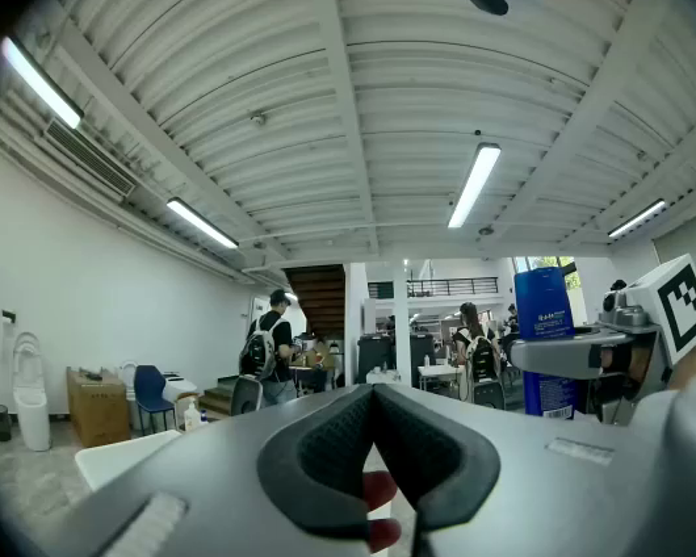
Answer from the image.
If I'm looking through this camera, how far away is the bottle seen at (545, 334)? ~0.12 metres
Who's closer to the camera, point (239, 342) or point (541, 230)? point (541, 230)
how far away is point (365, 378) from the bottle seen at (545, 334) ~3.29 metres
